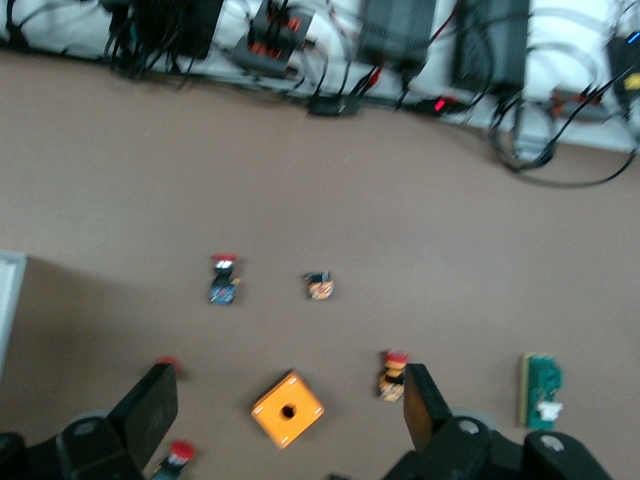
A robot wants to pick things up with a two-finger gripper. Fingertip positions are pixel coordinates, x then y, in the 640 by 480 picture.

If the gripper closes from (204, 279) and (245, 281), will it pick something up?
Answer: Yes

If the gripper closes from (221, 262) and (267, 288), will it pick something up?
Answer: No

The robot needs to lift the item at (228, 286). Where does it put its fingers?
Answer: [[208, 279], [241, 279]]

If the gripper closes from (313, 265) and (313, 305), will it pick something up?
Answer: Yes

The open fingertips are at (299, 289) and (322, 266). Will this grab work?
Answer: No

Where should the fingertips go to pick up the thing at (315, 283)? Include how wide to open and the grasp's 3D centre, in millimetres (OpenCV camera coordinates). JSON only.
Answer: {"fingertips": [[302, 285], [336, 285]], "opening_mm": 56, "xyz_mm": [-5, 68, 645]}

